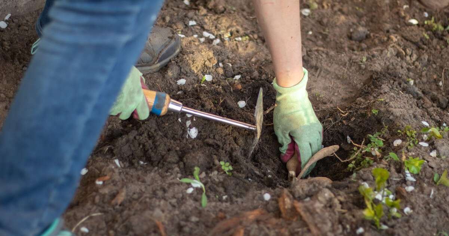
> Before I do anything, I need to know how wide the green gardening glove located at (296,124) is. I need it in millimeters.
85 mm.
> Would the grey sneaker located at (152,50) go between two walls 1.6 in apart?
Nope.
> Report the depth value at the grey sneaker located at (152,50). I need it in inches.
46.7 in.
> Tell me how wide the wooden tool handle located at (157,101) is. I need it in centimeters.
3.9 cm.
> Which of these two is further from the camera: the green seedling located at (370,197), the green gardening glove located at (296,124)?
The green gardening glove.
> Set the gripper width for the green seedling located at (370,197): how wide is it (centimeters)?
5.7 cm.
